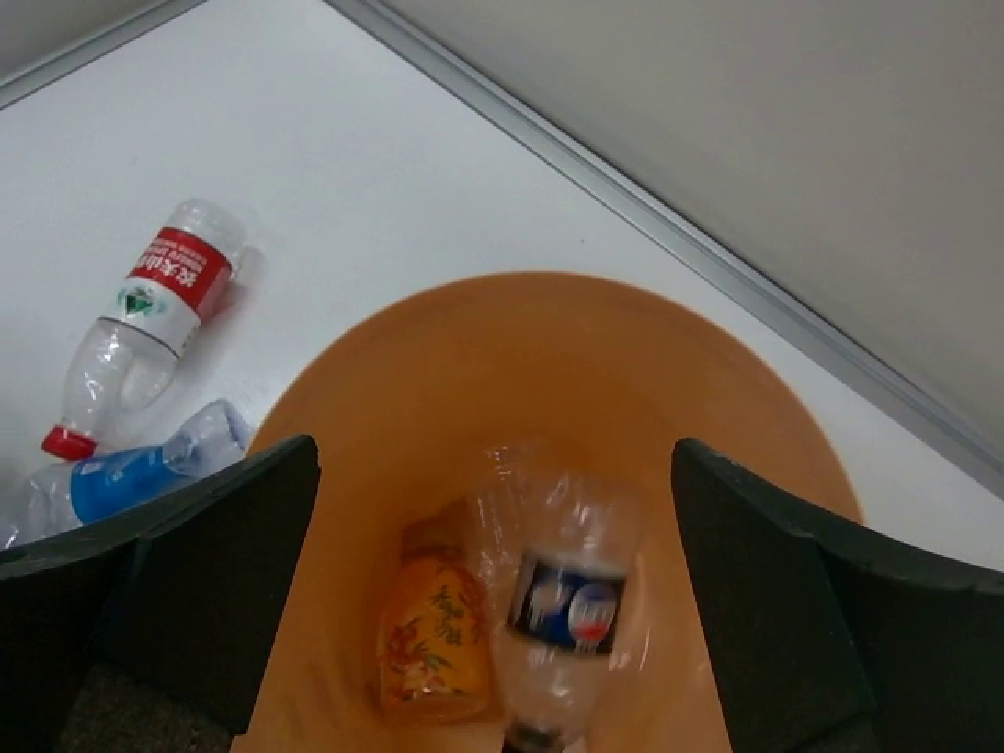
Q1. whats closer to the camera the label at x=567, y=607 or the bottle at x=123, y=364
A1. the label

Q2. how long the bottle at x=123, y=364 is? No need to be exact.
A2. about 22 centimetres

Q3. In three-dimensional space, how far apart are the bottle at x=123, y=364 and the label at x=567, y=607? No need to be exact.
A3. about 37 centimetres

